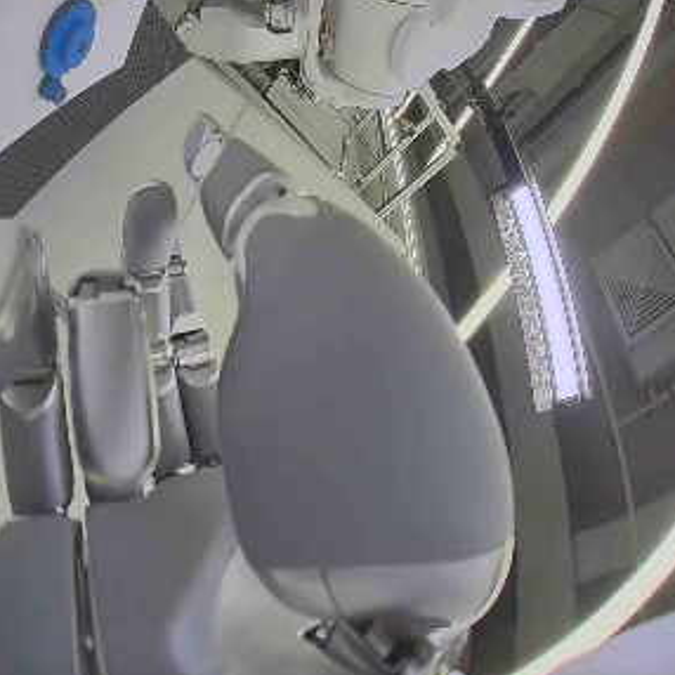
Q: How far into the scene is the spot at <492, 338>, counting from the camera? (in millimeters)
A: 2498 millimeters
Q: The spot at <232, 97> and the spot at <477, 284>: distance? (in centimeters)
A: 208.7 centimeters
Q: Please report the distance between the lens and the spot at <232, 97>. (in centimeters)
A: 107.7 centimeters
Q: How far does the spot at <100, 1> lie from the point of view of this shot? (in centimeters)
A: 15.9 centimeters
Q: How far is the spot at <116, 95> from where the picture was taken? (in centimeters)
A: 32.9 centimeters
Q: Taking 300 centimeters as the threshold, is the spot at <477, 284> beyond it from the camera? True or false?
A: False
